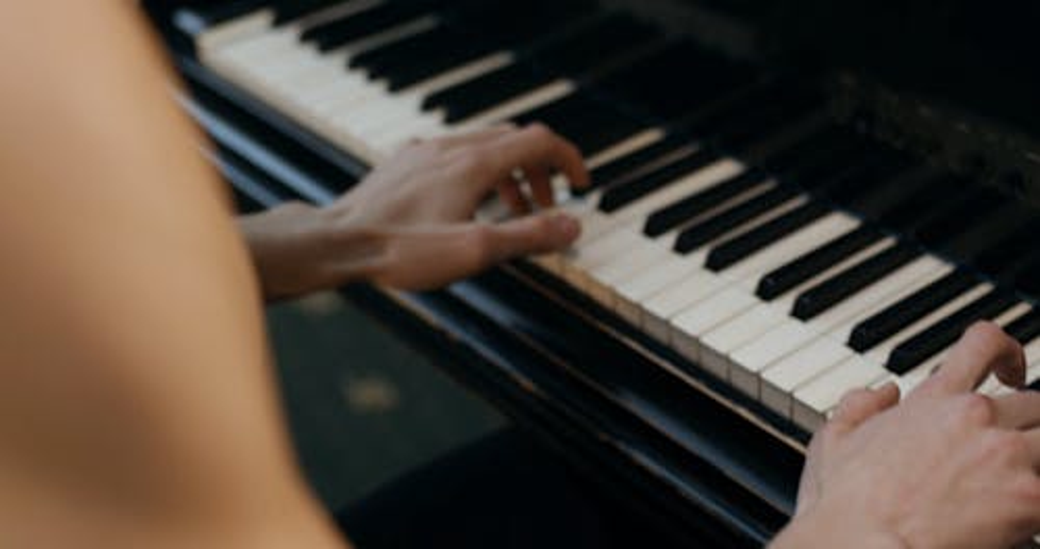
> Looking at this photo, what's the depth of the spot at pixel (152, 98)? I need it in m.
Estimated at 0.868 metres.
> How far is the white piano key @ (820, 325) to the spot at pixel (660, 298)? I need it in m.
It comes to 0.097 metres.
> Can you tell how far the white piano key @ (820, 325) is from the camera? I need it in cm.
The camera is 137.6 centimetres from the white piano key @ (820, 325).
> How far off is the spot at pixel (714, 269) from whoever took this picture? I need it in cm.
The camera is 143.6 centimetres from the spot at pixel (714, 269).
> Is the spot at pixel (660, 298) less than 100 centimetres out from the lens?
no
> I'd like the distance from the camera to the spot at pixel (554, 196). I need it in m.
The spot at pixel (554, 196) sits about 1.533 metres away.
